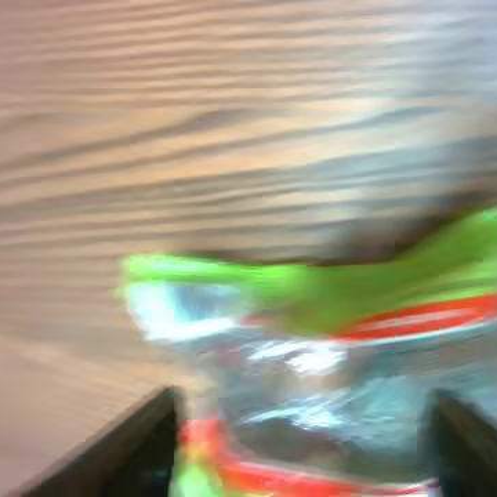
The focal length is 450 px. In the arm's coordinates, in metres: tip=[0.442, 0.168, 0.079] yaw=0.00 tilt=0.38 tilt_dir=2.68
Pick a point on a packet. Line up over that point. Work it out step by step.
Packet: at (327, 344)
Where the gripper would land: (363, 308)
Gap right in the picture ≈ -0.012 m
Gap up in the picture ≈ -0.014 m
Picture right, in the arm's axes = (cos(yaw), sin(yaw)) = (cos(0.00), sin(0.00)) = (1.000, 0.000)
Picture up, in the arm's axes = (-sin(yaw), cos(yaw)) = (0.000, 1.000)
Move = gap right · picture right + gap up · picture up = -0.012 · (1.000, 0.000) + (-0.014) · (0.000, 1.000) = (-0.012, -0.014) m
Goal = tip + move = (0.442, 0.168) + (-0.012, -0.014) = (0.430, 0.154) m
Distance to move = √((-0.012)² + (-0.014)²) = 0.018 m
Lined up to begin with (within 0.02 m)? 0.018 < 0.02, so yes
